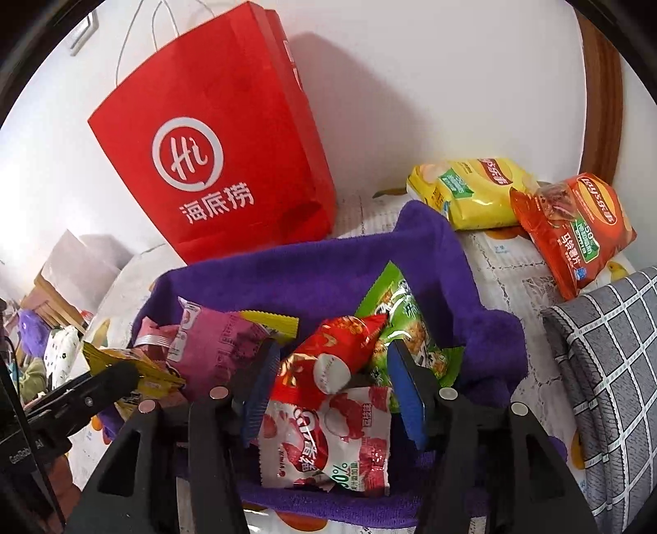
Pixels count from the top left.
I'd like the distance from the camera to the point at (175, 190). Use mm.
226
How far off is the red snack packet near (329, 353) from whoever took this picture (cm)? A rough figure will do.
12
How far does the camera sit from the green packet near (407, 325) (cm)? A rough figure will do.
13
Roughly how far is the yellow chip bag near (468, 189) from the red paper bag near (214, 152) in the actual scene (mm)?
253
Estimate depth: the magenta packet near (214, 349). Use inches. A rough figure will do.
6
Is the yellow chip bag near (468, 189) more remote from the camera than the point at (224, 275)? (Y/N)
N.
